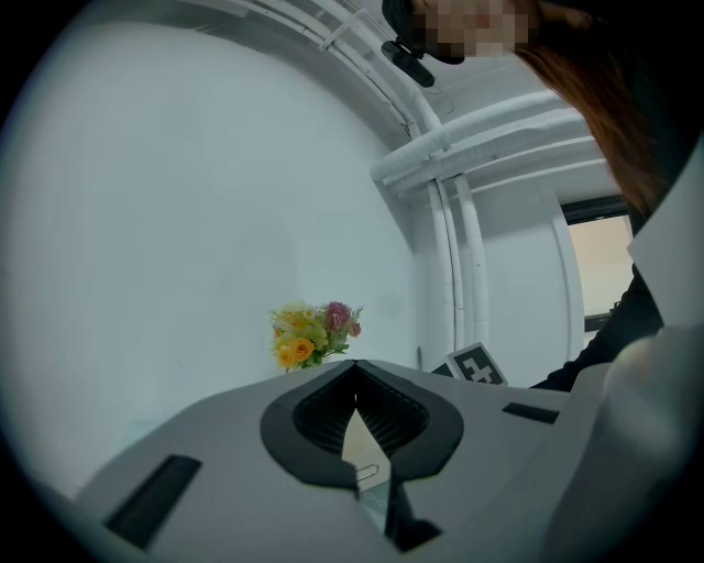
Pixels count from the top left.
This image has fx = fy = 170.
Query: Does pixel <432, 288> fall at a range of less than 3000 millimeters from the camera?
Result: yep
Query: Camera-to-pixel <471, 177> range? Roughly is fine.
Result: about 1034 millimeters
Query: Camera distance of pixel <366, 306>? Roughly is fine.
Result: about 837 millimeters
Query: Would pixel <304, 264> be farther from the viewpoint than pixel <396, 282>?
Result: nope
